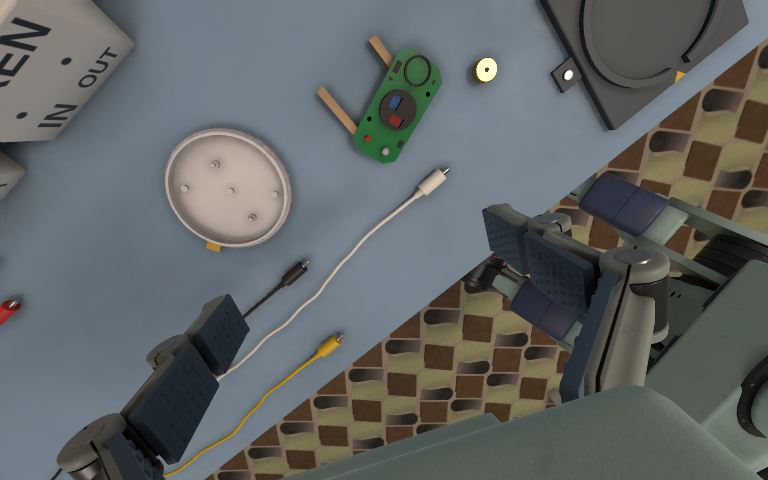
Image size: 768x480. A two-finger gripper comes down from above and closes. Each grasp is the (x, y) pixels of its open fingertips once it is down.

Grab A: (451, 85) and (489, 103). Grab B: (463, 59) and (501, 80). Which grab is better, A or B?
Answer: B

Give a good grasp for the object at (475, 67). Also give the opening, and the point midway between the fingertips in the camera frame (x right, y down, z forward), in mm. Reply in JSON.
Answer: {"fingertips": [[475, 48], [486, 94]], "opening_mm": 42, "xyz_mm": [93, -160, 300]}

